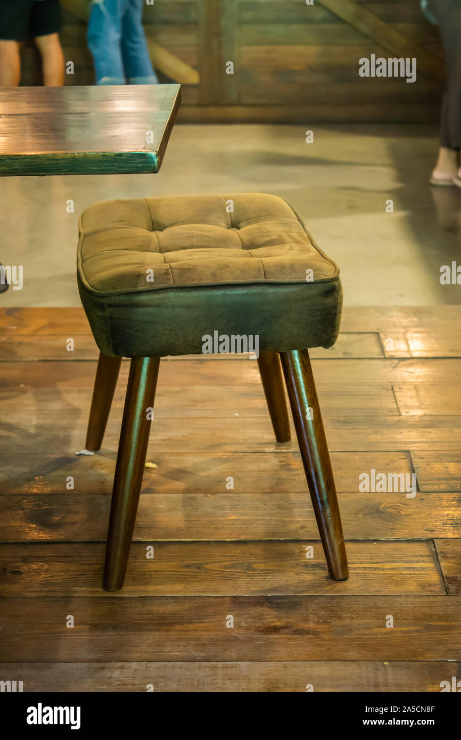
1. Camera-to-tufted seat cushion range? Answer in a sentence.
The tufted seat cushion lies at roughly 1.63 m from the camera.
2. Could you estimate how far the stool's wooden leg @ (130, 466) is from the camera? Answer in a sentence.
The camera's distance to the stool's wooden leg @ (130, 466) comes out to 1.70 m.
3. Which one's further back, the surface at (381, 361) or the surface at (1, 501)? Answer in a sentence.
Of the surface at (381, 361) and the surface at (1, 501), the one with the larger depth is the surface at (381, 361).
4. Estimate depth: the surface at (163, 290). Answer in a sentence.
From where the picture was taken, the surface at (163, 290) is about 1.61 m away.
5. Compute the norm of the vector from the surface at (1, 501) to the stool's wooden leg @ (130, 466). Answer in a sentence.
As the crow flies, the surface at (1, 501) to the stool's wooden leg @ (130, 466) is 0.35 m.
